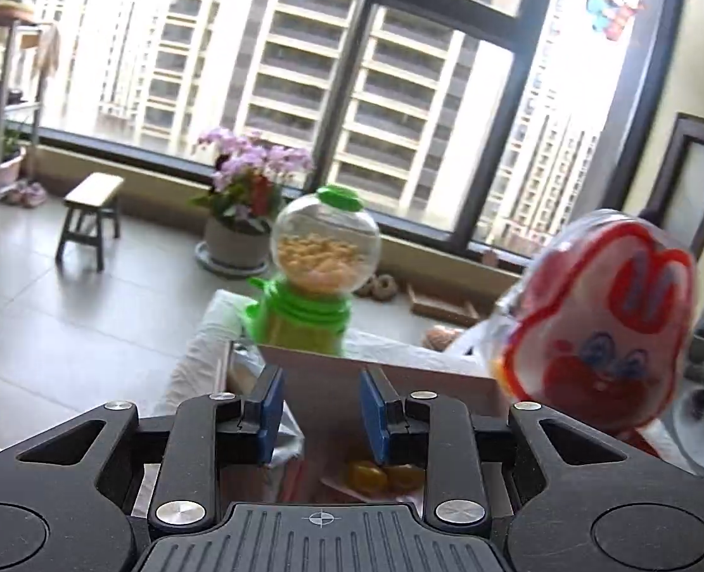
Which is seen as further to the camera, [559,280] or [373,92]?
[373,92]

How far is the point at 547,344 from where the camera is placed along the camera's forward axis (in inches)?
15.34

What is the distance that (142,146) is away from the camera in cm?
192.1

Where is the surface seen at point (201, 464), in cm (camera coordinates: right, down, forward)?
(-2.5, 3.1, 7.4)

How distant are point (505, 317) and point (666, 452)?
273 mm

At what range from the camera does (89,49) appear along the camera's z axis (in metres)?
1.700

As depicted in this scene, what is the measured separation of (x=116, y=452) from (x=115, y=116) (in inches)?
86.59

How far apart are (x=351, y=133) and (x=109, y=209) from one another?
1032 millimetres

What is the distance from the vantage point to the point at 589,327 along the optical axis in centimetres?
37.8

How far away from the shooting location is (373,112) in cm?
189.3

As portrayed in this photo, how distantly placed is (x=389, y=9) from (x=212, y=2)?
74.1cm

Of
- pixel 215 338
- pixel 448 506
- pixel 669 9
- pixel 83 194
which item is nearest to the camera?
pixel 448 506

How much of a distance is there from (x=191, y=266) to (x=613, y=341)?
150.5 cm

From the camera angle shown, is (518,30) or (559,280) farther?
(518,30)

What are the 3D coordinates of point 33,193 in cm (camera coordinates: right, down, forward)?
(-132.4, -37.3, 162.9)

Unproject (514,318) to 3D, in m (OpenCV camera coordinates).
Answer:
(0.147, 0.031, 0.411)

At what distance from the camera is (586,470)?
0.227ft

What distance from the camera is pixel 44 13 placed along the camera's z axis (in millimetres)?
1584

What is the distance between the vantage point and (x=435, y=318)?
1.934 metres

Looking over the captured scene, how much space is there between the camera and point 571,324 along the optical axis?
0.382m

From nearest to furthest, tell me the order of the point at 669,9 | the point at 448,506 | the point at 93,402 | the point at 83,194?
the point at 448,506 < the point at 93,402 < the point at 83,194 < the point at 669,9

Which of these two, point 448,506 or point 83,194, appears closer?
point 448,506

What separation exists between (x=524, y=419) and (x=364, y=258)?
0.288 meters
